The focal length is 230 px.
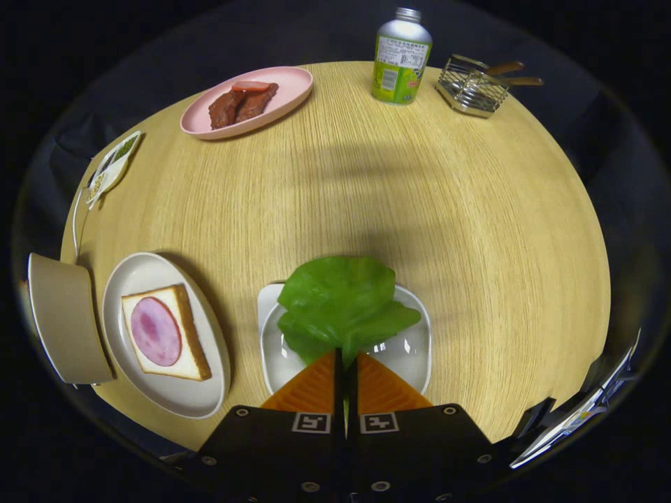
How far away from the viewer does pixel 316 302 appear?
0.16m

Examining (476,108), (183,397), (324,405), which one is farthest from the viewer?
(476,108)

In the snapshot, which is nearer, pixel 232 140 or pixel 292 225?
pixel 292 225

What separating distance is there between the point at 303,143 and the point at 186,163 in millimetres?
170

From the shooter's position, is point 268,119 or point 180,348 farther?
point 268,119

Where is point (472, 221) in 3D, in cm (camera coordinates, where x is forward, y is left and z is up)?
(20.5, -14.0, 3.8)

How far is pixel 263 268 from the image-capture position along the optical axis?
8.04 inches

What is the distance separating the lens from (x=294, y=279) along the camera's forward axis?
0.563ft

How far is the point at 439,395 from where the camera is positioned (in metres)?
0.16

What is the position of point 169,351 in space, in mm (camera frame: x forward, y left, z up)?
(163, 169, -112)

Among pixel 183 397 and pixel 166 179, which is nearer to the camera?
pixel 183 397

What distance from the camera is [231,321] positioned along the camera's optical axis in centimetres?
19.2

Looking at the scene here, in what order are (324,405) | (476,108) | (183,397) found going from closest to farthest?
(324,405), (183,397), (476,108)

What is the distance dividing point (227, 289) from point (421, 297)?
0.18 meters

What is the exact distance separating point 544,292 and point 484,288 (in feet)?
0.32

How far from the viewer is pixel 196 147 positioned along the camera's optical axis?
25.7cm

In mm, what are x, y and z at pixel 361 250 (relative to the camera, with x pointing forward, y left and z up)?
(203, -23, 1)

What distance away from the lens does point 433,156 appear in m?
0.23

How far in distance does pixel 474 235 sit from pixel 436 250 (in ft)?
0.16

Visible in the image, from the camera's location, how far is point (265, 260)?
206 millimetres

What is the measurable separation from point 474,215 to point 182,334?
324 mm

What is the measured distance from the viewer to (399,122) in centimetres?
24.7

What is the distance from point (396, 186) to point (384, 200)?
2.4cm
